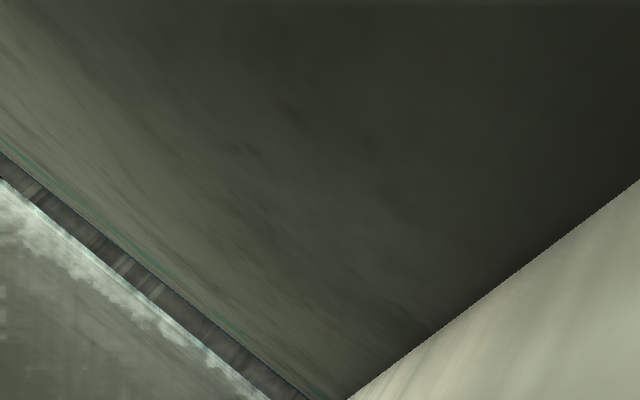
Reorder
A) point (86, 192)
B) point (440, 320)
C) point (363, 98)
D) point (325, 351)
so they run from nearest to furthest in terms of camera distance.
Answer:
point (363, 98)
point (440, 320)
point (325, 351)
point (86, 192)

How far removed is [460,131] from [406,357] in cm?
24.3

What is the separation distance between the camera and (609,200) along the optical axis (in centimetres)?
10.7

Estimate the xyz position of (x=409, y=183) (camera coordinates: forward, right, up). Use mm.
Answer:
(156, 31, 6)

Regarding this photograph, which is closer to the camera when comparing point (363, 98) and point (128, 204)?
point (363, 98)

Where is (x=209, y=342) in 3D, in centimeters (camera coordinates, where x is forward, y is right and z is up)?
(226.0, -55.0, -70.9)

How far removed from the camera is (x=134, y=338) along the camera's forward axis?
22.3 cm

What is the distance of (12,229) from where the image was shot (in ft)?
0.87

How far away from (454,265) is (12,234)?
224mm

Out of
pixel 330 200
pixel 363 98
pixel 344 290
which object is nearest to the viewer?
pixel 363 98

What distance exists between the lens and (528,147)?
111 mm

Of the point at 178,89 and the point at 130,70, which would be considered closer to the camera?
the point at 178,89

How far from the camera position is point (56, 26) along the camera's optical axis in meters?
0.26

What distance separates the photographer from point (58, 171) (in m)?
1.06

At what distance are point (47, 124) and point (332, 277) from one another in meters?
0.48

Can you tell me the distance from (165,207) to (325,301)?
0.776 ft

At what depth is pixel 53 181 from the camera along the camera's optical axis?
1502 millimetres

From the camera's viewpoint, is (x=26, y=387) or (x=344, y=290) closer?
(x=26, y=387)

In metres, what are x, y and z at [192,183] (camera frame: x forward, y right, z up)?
(0.347, -0.097, 0.013)

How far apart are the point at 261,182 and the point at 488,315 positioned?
13.8 cm

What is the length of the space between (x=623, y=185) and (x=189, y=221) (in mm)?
432

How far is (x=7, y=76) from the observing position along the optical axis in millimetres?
501

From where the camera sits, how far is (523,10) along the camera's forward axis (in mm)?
86
